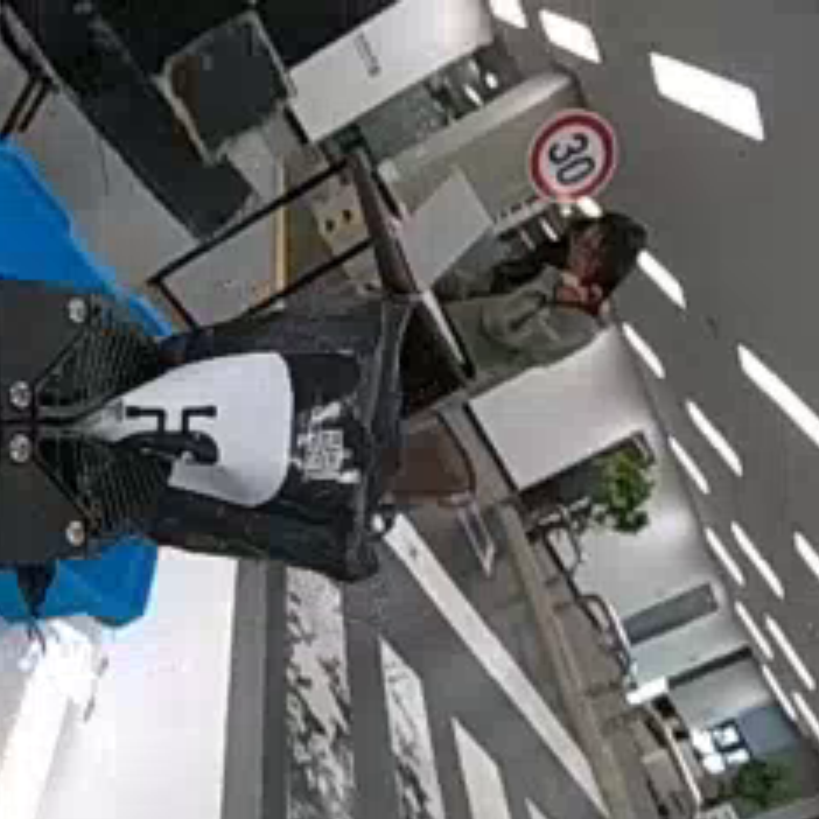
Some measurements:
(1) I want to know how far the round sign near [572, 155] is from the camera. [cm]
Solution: It's roughly 358.0 cm from the lens.
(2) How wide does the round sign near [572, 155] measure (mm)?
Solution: Roughly 394 mm.
